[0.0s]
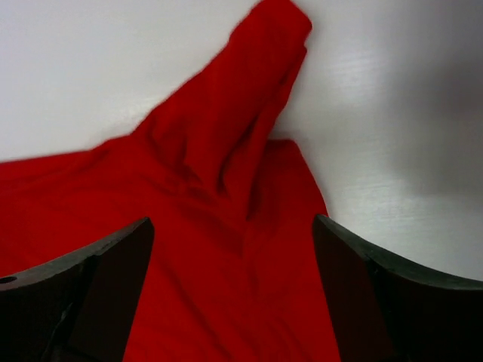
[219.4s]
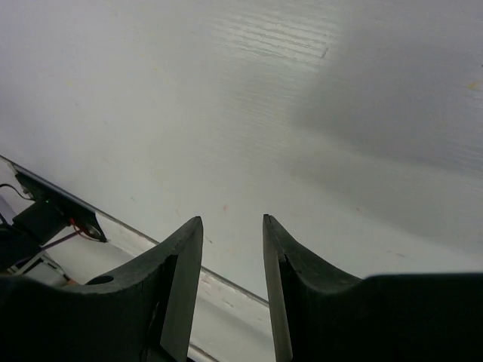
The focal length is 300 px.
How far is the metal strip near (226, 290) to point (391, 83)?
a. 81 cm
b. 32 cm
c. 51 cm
b. 32 cm
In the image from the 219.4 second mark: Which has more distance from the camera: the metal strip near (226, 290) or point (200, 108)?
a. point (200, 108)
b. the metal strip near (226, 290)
b. the metal strip near (226, 290)
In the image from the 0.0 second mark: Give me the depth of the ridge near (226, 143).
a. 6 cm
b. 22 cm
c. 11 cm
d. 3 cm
b. 22 cm
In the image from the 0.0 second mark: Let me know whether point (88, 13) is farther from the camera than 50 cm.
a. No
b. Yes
a. No
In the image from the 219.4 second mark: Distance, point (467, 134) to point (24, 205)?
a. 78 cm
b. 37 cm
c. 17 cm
a. 78 cm
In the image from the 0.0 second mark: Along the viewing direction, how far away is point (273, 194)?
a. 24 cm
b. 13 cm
a. 24 cm
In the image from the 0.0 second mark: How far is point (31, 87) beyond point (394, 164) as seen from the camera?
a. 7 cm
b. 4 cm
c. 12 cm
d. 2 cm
b. 4 cm
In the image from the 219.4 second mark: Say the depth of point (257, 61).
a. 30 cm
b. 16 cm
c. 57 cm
b. 16 cm
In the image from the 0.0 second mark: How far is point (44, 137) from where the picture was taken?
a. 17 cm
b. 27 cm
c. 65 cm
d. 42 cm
b. 27 cm
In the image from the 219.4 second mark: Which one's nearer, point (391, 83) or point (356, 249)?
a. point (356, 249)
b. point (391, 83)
b. point (391, 83)
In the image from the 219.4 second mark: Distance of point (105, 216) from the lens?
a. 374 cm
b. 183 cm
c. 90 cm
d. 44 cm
d. 44 cm
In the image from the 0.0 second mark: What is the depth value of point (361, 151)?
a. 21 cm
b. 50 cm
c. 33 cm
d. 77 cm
a. 21 cm
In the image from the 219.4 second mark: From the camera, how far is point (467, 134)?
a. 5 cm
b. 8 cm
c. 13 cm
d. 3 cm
c. 13 cm
